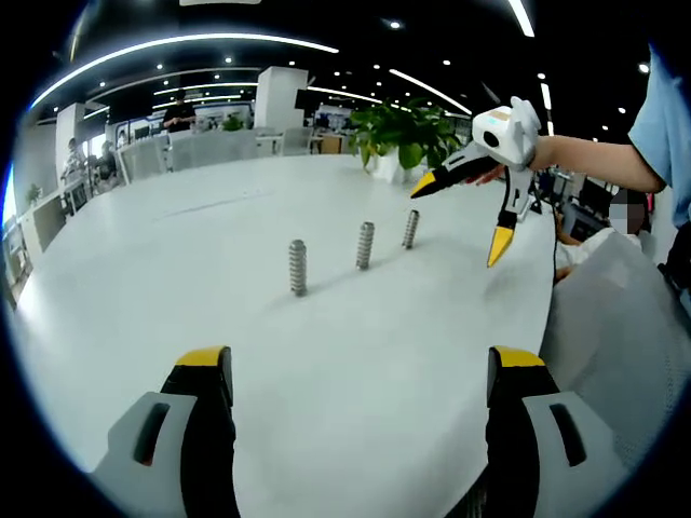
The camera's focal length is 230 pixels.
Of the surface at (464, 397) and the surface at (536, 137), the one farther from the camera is the surface at (536, 137).
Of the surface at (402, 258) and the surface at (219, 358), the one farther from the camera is the surface at (402, 258).
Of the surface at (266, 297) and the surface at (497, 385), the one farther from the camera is the surface at (266, 297).
